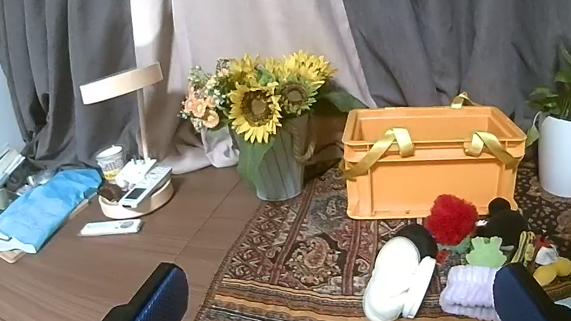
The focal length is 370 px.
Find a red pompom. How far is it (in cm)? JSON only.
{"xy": [452, 217], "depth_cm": 49.9}
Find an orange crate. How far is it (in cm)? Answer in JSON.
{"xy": [428, 166], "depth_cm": 57.2}
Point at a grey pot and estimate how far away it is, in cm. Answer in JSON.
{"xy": [272, 137], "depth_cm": 58.1}
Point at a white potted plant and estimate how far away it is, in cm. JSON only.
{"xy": [570, 137], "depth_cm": 56.8}
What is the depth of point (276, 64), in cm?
62.0
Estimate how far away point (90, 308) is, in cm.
42.8
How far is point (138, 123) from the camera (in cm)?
80.7
